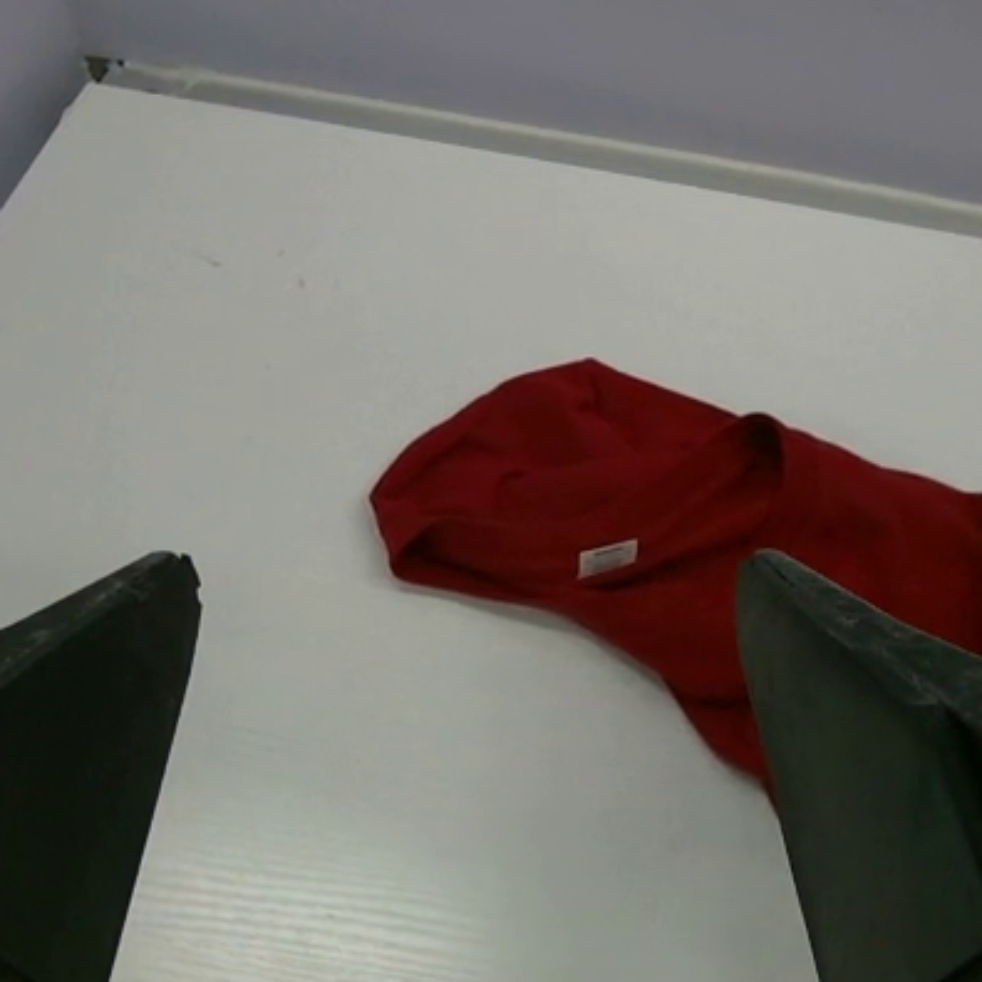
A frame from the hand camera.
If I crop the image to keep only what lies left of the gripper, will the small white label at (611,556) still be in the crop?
No
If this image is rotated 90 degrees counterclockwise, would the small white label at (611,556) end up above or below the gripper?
Above
